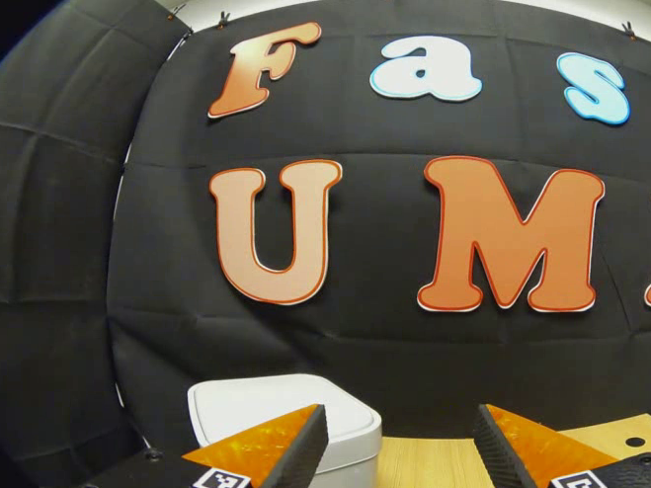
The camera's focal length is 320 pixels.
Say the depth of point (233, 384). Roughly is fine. Approx. 42 cm.
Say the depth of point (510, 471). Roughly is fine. Approx. 6 cm.
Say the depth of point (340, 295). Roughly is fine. Approx. 60 cm.
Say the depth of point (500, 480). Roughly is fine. Approx. 7 cm.
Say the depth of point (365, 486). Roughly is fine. Approx. 29 cm.
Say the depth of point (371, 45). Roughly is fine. Approx. 64 cm.
